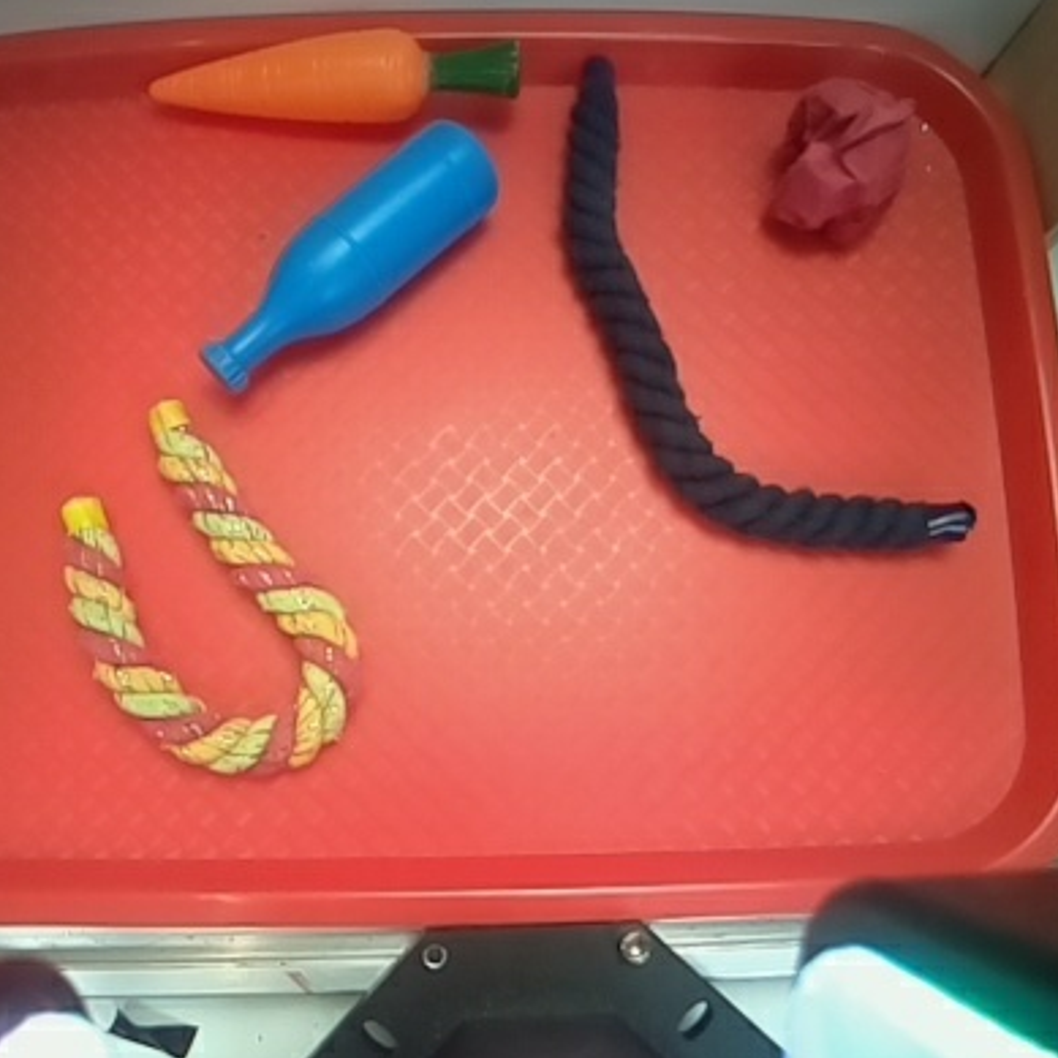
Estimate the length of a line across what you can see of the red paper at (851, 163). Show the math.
True size ≈ 4.1 cm
Edge pixels: (783, 146), (904, 177)
Size in the image = √((904 - 783)² + (177 - 146)²) = 125 px
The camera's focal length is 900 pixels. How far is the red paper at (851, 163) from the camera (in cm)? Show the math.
Depth = focal length · true size / size in the image = 900 · 4.1 / 125 = 29.5 cm
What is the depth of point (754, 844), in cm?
26.9
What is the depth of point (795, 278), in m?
0.28
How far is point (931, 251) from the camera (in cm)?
28.9
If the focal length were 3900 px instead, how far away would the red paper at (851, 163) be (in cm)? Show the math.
Depth = focal length · true size / size in the image = 3900 · 4.1 / 125 = 127.9 cm
